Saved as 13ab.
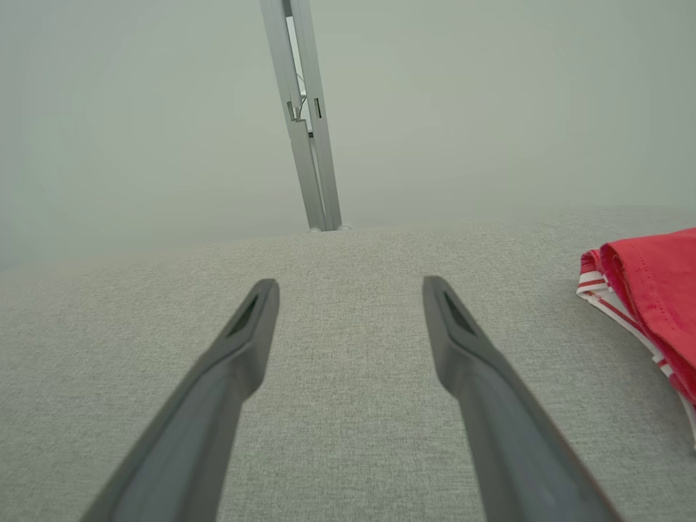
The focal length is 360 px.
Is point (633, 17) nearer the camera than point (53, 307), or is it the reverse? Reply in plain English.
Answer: Point (53, 307) is nearer.
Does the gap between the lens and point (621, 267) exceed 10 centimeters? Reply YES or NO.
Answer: YES.
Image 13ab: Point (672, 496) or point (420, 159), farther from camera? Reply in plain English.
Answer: Point (420, 159), it's more distant.
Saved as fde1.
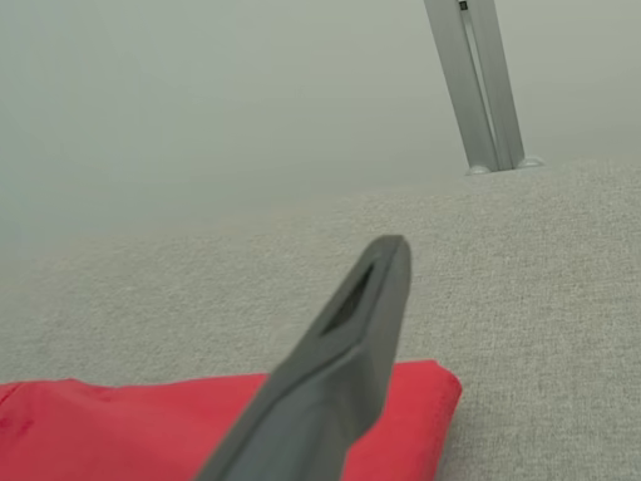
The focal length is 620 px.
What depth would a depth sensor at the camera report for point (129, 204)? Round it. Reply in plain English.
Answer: Its depth is about 101 centimeters.
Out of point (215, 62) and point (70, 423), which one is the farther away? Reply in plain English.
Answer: Point (215, 62), by depth.
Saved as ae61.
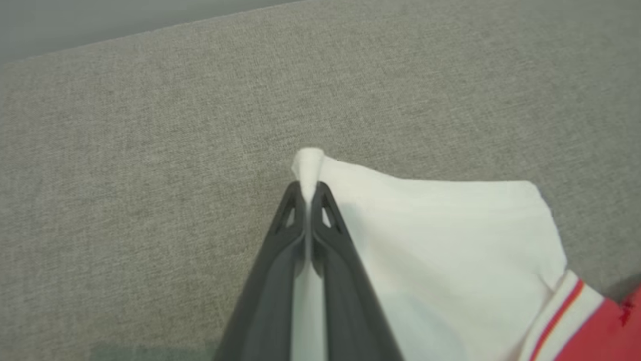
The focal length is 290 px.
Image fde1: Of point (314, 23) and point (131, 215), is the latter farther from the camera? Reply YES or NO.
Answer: YES.
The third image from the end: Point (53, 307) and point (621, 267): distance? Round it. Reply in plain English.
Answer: approx 55 centimeters
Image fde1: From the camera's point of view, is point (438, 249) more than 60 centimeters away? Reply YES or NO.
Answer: NO.
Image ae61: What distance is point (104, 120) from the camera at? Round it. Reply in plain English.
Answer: 13 centimeters, roughly.
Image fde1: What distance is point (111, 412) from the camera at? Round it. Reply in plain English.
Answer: 29 centimeters.
